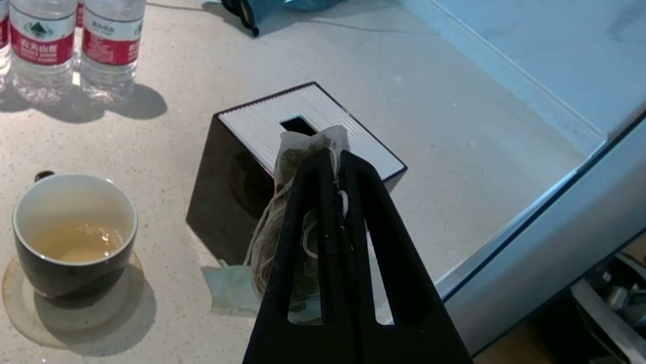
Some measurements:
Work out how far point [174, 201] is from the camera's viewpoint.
54.6 cm
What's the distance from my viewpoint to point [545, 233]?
105.3 cm
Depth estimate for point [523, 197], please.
78.7 cm
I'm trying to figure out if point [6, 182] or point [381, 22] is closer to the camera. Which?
point [6, 182]
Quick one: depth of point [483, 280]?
117.6 cm
